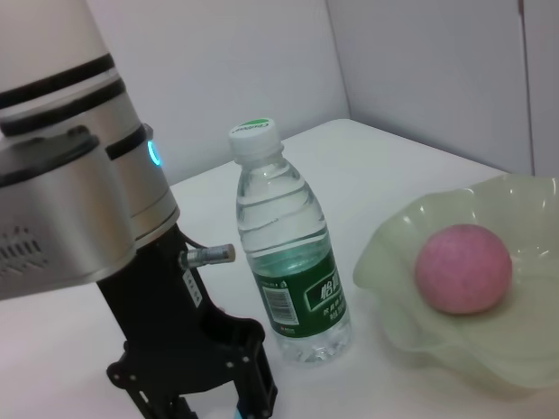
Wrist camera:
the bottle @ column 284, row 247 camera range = 36 cm.
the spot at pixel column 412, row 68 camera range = 68 cm.
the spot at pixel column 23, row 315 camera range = 58 cm.
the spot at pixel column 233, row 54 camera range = 80 cm.
